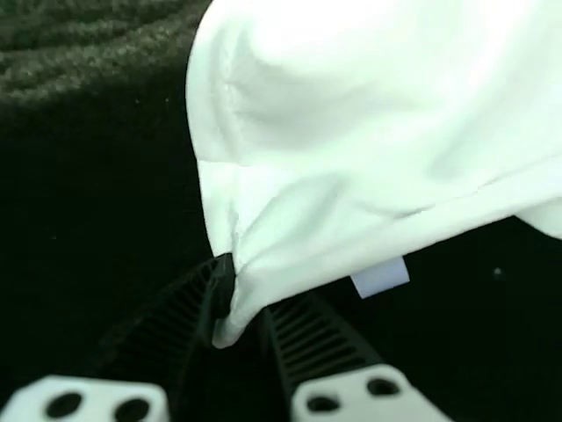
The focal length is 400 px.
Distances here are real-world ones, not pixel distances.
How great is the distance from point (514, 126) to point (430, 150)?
0.090 feet

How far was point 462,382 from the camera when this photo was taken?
17.8 centimetres

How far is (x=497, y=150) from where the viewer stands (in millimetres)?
128

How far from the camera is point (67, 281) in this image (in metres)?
0.159

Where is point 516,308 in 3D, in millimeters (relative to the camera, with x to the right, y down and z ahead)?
(99, 42, 162)

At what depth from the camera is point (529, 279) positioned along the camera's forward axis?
15.7 cm

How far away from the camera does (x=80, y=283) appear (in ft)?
0.525

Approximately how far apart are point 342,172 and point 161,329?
0.236 feet

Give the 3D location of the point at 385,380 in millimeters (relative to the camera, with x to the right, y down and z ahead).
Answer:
(22, 34, 79)

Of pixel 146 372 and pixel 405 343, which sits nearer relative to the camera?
pixel 146 372

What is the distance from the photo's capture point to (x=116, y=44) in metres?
0.129

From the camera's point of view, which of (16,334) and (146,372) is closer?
(146,372)

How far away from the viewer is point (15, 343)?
0.171 meters

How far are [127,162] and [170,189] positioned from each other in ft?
0.057

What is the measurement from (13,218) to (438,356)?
0.179 meters

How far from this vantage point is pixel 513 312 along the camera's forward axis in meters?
0.163

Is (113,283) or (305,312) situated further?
(113,283)

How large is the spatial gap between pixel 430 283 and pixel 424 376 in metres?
0.048

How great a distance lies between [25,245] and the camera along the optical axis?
0.502ft

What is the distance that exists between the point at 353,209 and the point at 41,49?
11.3cm

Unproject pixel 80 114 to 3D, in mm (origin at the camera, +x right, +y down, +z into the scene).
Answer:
(-65, -31, 136)
